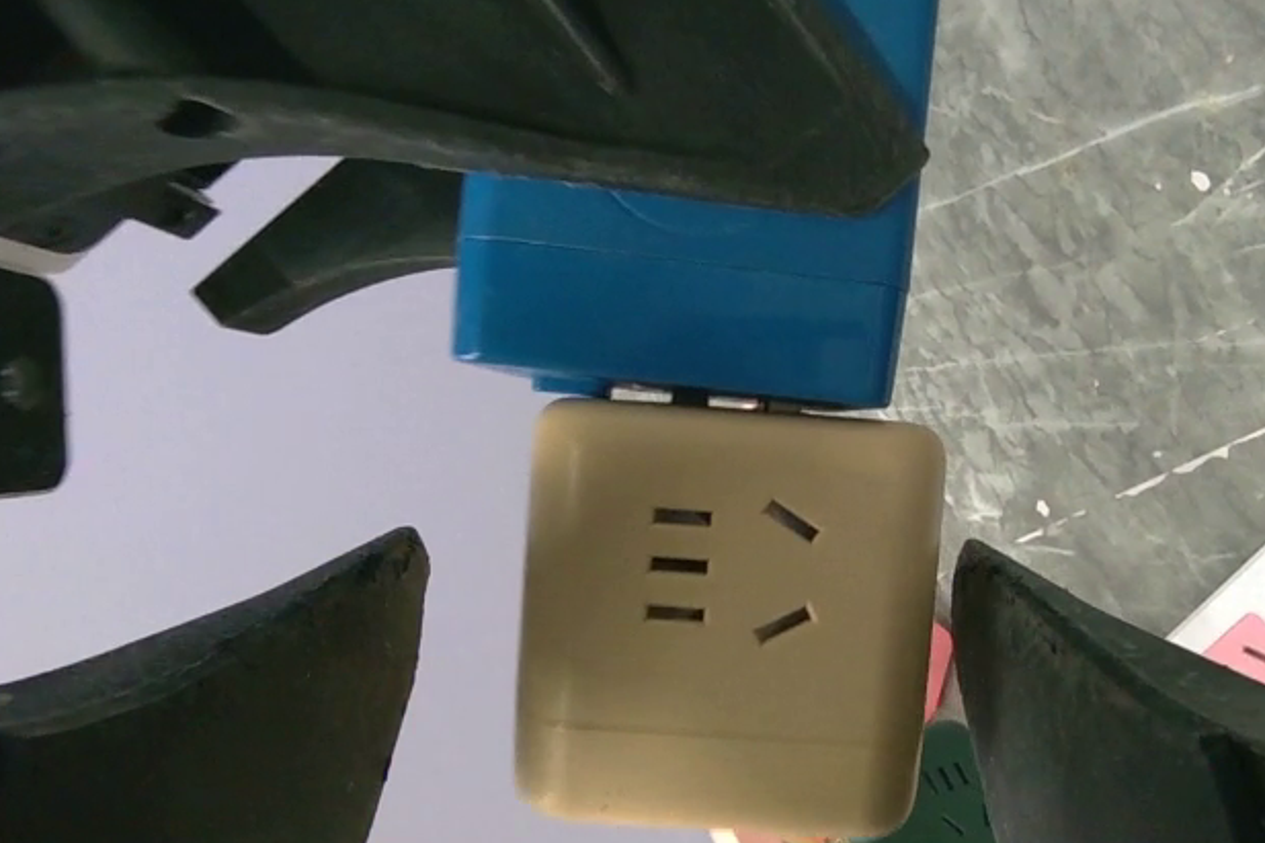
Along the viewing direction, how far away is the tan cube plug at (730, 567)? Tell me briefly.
The tan cube plug at (730, 567) lies at roughly 0.116 m from the camera.
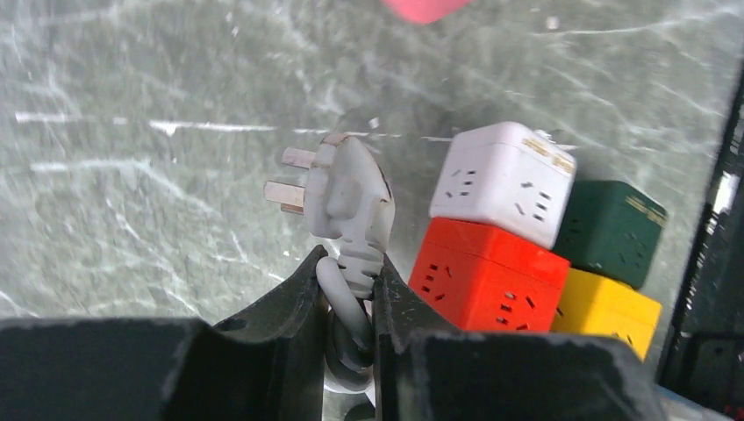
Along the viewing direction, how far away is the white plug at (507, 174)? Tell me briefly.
The white plug at (507, 174) lies at roughly 0.196 m from the camera.
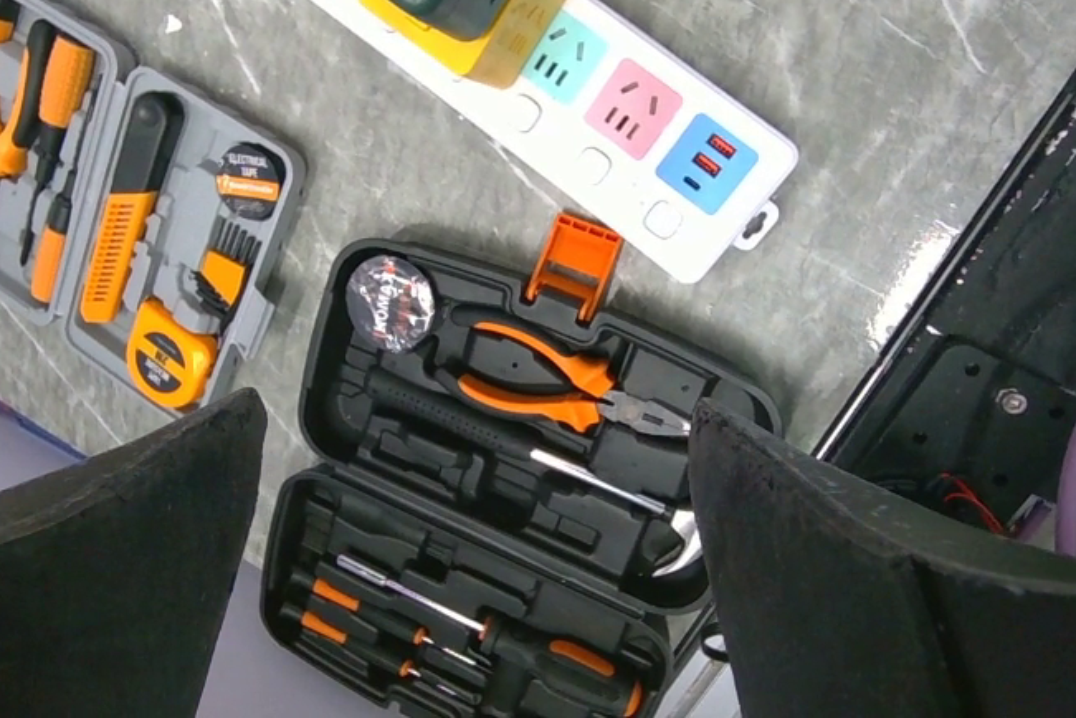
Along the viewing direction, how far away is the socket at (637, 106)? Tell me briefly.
The socket at (637, 106) lies at roughly 0.325 m from the camera.
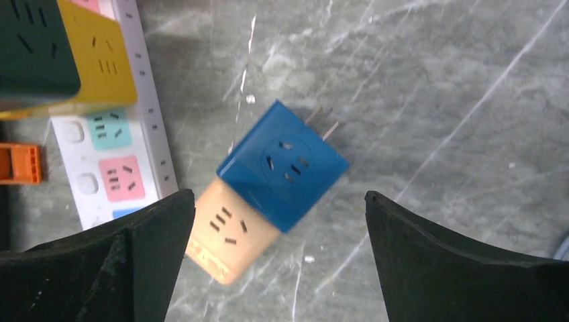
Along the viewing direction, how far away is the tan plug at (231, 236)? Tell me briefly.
The tan plug at (231, 236) lies at roughly 0.191 m from the camera.
